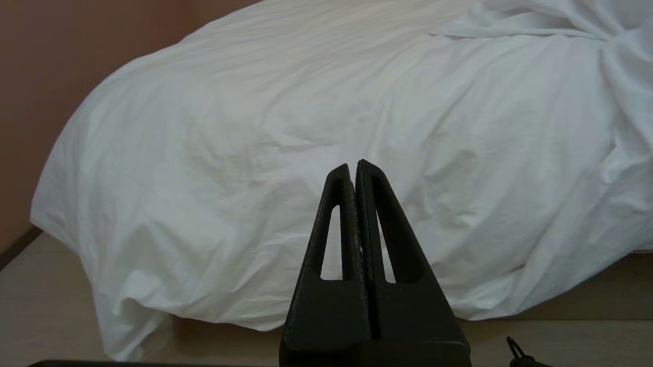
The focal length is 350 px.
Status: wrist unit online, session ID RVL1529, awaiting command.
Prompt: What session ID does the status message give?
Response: The session ID is RVL1529.

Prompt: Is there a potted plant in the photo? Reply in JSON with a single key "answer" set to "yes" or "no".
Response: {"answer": "no"}

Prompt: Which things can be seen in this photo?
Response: A black gripper, white bedding, a brownish wall, a floor and a small dark object at the bottom edge are in view.

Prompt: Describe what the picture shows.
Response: A black two-fingered gripper points towards a large heap of rumpled white fabric, with a brownish wall on the left and floor below.

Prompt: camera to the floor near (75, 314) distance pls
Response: 973 mm

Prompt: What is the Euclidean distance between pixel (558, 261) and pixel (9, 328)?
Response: 1348 mm

